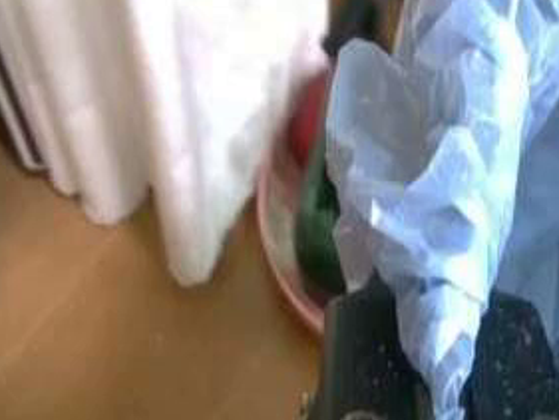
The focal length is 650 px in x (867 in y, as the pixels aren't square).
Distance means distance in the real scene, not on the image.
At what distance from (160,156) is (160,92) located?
40 millimetres

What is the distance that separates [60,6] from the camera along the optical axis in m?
0.411

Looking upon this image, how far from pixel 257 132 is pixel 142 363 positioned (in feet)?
0.511

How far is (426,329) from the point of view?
104 millimetres

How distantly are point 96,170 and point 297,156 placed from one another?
153mm

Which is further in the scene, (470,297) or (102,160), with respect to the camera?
(102,160)

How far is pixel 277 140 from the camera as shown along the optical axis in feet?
1.731

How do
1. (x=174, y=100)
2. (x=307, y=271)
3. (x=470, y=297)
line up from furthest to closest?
(x=307, y=271), (x=174, y=100), (x=470, y=297)

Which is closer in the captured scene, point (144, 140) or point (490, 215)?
point (490, 215)

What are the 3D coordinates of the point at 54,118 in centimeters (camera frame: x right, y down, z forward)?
(-15.3, -4.6, 47.5)

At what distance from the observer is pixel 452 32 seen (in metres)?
0.116

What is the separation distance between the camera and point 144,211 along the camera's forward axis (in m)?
0.538

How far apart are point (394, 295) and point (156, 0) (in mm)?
275

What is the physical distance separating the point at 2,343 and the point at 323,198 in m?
0.244

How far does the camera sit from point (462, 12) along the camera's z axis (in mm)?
115

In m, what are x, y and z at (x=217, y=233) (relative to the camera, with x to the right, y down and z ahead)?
(-0.045, 0.014, 0.500)

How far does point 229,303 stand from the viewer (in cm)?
50.0

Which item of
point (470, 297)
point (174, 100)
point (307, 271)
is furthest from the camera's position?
point (307, 271)

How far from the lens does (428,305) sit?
0.104 metres

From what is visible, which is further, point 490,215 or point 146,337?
point 146,337

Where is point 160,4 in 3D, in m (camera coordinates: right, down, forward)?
(-0.062, -0.081, 0.364)

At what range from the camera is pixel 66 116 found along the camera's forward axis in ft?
1.532
